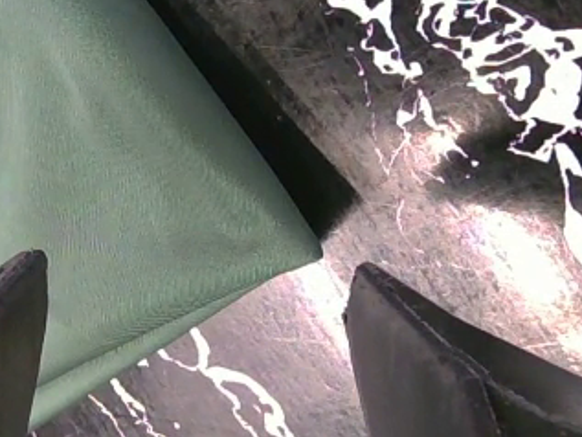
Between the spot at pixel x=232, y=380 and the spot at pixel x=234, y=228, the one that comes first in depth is the spot at pixel x=234, y=228.
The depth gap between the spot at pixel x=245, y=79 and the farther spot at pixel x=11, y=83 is 27 mm.
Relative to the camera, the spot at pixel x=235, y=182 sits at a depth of 171 mm.
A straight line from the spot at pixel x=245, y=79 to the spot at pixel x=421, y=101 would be 44 mm long.
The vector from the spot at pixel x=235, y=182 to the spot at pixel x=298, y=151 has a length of 19 mm.
